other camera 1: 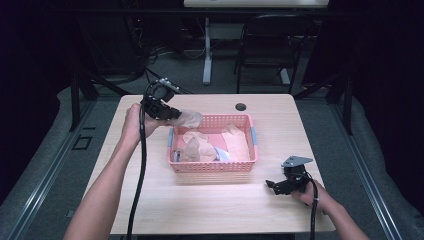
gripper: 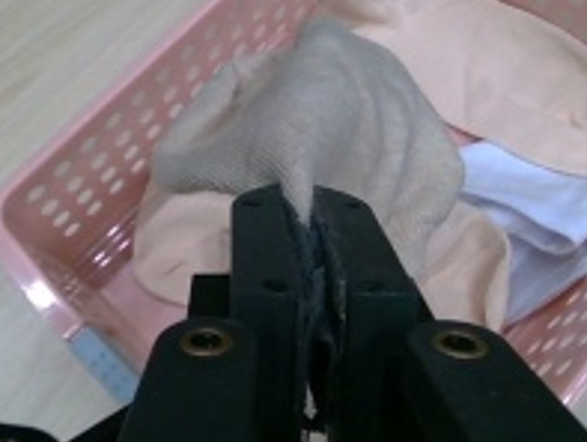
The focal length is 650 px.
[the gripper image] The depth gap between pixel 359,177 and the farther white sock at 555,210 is 14.0 cm.
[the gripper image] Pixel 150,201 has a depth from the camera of 32.0 cm.
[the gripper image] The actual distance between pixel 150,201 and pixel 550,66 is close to 22.5 cm.
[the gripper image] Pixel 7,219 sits 25.1 cm from the camera.
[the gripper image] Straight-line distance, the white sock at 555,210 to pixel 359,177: 17.4 cm.
